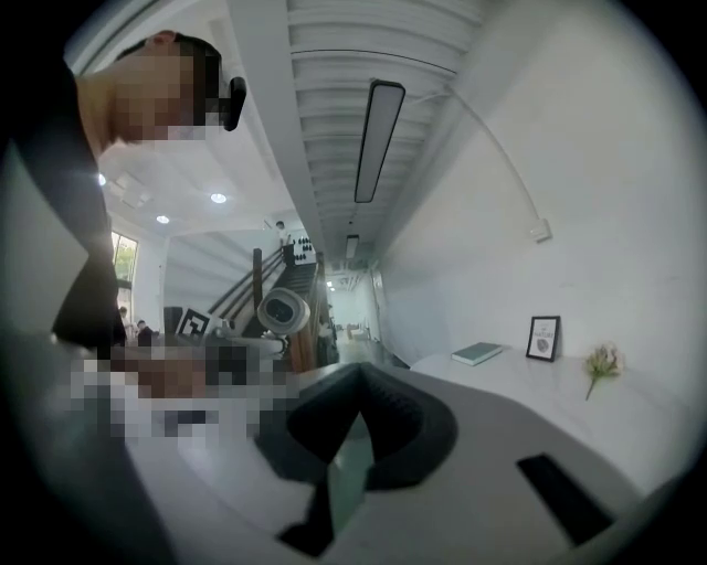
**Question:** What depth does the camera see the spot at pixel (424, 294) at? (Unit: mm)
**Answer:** 1814 millimeters.

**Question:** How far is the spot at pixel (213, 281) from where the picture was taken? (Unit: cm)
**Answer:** 202.0 centimeters.

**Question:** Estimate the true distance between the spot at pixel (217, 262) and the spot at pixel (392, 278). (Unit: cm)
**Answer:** 293.9 centimeters.

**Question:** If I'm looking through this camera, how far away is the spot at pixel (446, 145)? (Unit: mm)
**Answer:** 1024 millimeters.

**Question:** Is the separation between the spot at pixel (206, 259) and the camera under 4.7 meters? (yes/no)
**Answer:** Yes.

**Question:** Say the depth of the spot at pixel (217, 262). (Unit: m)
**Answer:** 2.154 meters.

